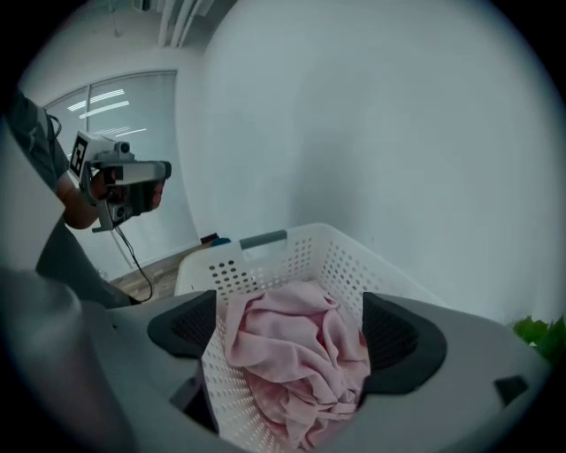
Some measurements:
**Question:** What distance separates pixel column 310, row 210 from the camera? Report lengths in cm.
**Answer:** ~45.5 centimetres

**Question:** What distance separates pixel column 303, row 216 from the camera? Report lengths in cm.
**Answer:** ~49.0 centimetres

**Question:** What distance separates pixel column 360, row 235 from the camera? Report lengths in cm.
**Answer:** ~34.5 centimetres

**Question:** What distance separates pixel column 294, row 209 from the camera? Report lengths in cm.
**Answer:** ~51.4 centimetres

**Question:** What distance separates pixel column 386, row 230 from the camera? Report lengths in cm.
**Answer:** ~28.7 centimetres

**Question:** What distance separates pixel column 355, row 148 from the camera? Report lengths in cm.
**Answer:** ~28.1 centimetres

